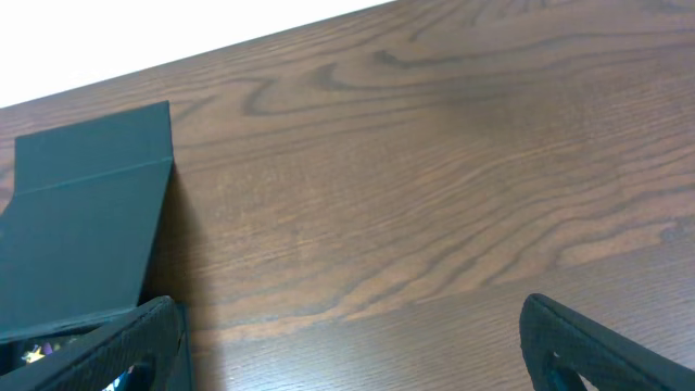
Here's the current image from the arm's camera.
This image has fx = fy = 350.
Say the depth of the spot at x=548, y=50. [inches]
15.8 in
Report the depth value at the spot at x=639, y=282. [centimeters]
33.7 cm
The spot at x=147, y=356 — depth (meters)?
0.086 m
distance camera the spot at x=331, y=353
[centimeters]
34.9 cm
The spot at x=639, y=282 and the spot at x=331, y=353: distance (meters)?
0.306 m
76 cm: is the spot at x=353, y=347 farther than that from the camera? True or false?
false
